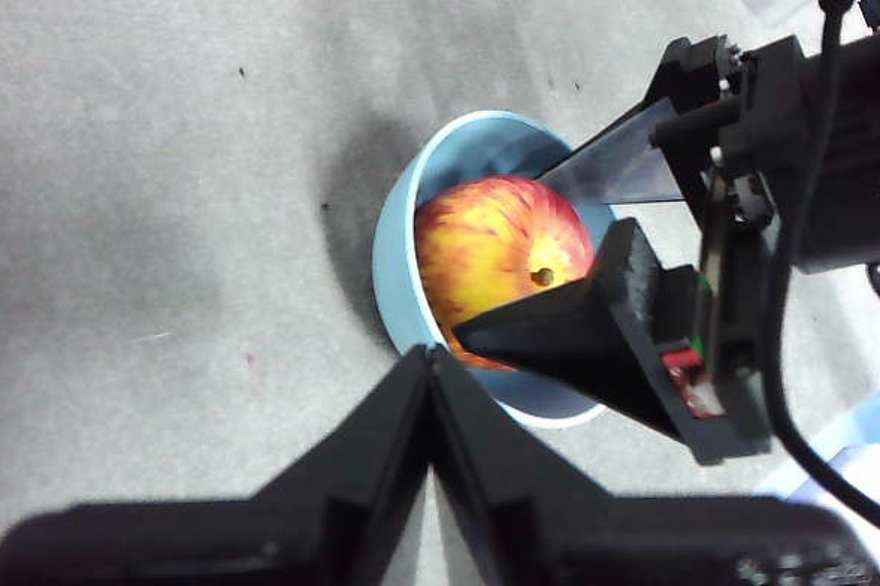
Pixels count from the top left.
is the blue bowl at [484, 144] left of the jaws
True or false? false
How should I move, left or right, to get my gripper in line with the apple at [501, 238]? right
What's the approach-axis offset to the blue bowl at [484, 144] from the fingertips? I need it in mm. 165
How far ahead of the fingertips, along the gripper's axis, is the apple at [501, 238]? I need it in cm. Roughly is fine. 11
